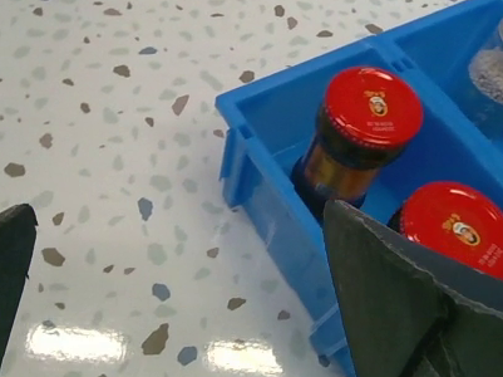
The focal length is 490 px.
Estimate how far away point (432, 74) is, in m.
0.487
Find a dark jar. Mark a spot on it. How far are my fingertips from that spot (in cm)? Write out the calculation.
Where the fingertips would meet: at (180, 212), depth ≈ 14.8 cm
Dark jar: at (370, 113), depth ≈ 32.3 cm
Ahead = object depth − fingertip depth = 32.3 − 14.8 = 17.5 cm
Right of the fingertips ≈ 11.6 cm
Down from the fingertips ≈ -3.6 cm
Distance = √(ahead² + right² + down²) = √(17.5² + 11.6² + (-3.6)²) = 21.3 cm
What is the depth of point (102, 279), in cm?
38.8
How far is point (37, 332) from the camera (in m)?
0.363
